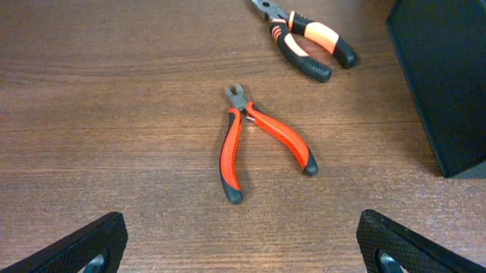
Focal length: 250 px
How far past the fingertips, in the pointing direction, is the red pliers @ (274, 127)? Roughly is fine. About 115 millimeters.
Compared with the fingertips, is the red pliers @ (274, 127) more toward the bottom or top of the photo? Top.
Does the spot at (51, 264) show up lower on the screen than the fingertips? Yes.
